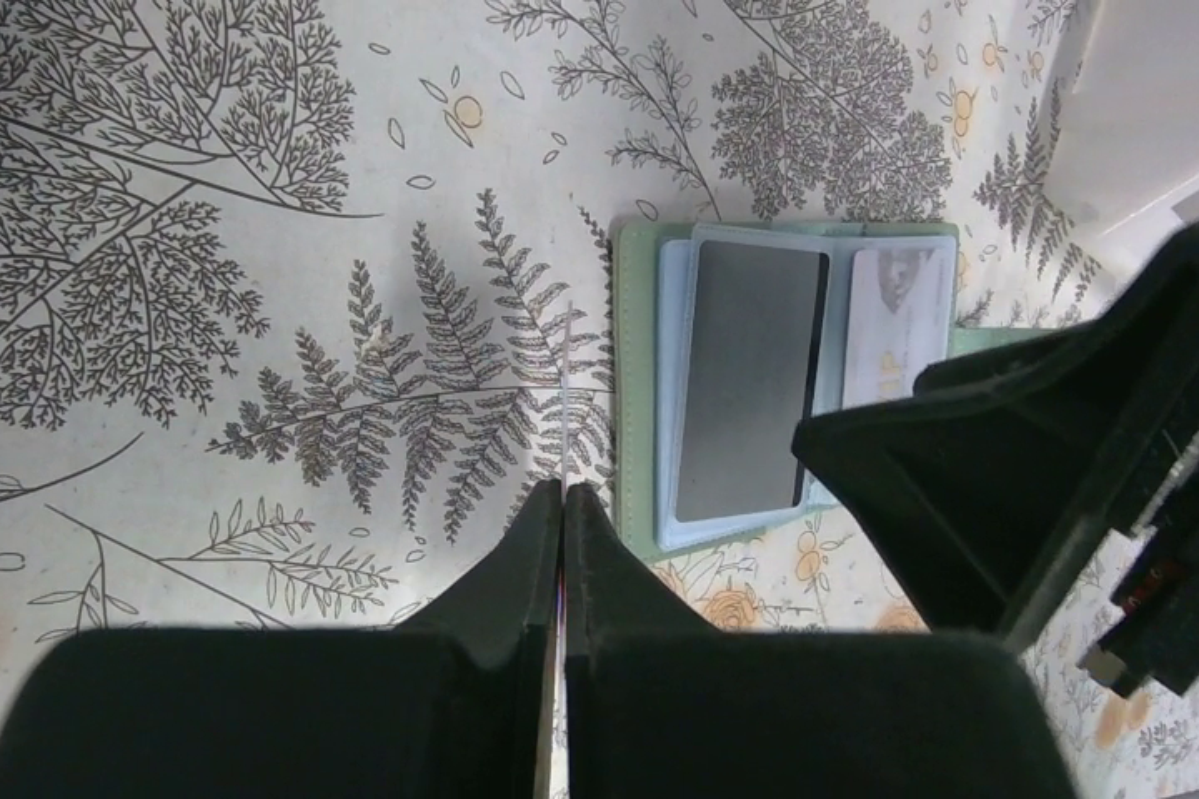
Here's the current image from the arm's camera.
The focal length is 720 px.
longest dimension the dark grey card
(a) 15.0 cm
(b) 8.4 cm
b
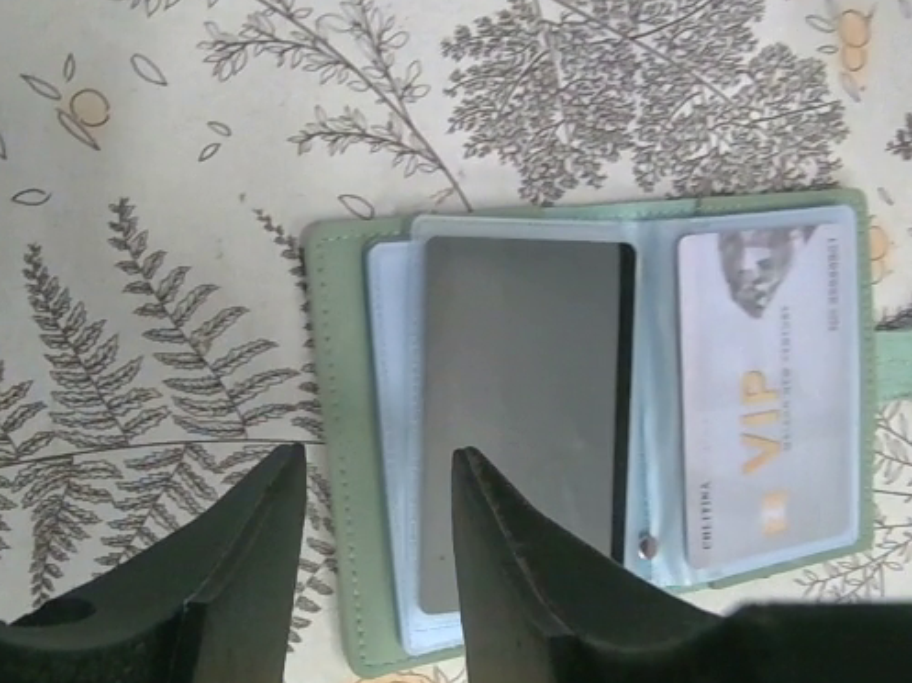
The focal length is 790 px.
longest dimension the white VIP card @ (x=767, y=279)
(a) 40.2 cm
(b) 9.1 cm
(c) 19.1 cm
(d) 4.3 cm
b
